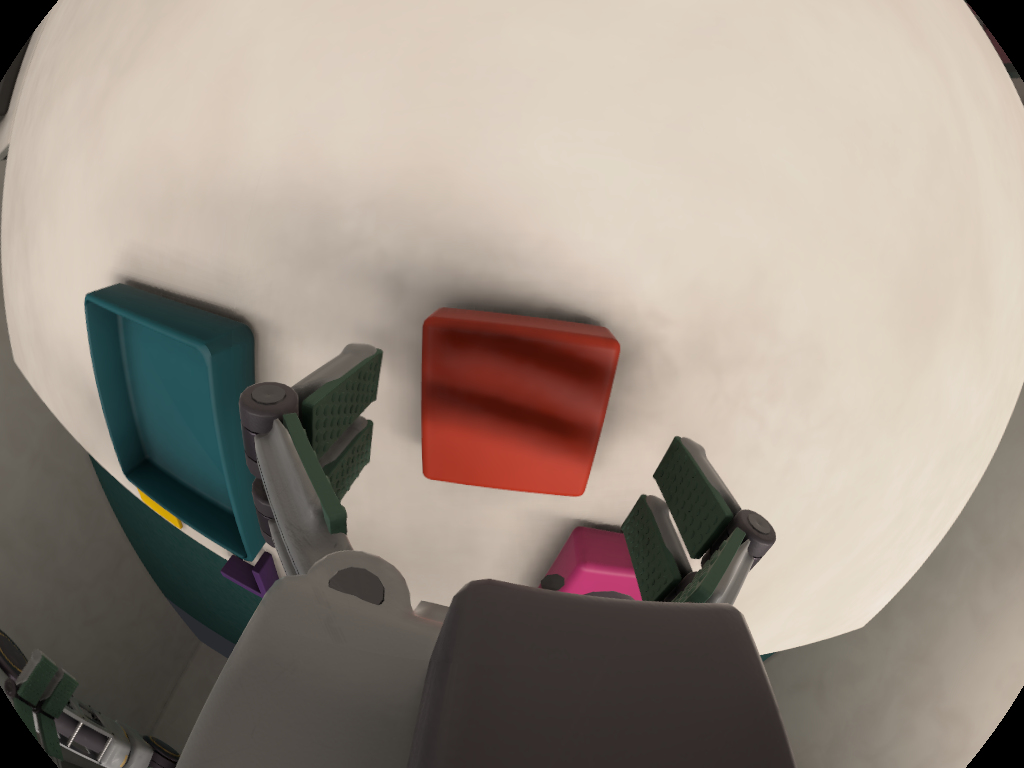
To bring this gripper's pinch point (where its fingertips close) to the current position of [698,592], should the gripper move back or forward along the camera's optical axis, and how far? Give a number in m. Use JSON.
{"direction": "back", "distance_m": 0.074}

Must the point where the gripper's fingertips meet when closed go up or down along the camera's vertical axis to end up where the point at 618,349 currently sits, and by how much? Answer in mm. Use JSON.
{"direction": "up", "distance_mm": 41}

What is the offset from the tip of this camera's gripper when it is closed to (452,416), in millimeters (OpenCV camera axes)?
(-30, -10, 35)

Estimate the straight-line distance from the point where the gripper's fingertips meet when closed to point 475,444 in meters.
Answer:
0.045

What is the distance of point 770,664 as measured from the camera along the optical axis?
1957 millimetres

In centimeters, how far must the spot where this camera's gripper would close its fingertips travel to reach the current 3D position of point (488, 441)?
4.1

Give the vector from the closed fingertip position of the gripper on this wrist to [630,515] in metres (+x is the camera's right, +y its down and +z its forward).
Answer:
(0.049, 0.031, 0.007)

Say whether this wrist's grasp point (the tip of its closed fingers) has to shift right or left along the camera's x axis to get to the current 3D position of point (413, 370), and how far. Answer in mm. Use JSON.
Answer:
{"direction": "left", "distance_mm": 56}

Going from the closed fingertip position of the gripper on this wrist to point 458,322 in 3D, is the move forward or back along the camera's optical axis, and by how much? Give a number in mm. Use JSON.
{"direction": "forward", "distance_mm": 19}

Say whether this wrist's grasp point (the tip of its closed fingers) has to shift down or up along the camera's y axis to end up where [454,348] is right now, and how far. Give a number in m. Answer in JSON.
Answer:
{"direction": "up", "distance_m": 0.041}

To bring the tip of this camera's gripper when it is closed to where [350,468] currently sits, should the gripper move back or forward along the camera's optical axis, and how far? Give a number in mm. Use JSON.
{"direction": "back", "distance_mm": 18}

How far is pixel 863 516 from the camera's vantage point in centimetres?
23.4

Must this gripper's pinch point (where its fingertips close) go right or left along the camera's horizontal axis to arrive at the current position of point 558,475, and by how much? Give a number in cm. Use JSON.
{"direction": "right", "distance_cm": 2.2}

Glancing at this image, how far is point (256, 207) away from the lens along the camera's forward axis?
0.156 meters

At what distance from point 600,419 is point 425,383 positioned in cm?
8.4

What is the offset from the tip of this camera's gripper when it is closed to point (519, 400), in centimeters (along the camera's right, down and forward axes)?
(0.2, -1.8, 3.0)

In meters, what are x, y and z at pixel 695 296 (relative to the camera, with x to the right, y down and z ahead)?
(0.097, -0.046, 0.168)

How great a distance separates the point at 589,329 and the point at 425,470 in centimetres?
11.1

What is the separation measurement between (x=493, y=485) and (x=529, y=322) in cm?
8.6

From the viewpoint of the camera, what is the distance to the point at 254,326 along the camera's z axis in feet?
0.610
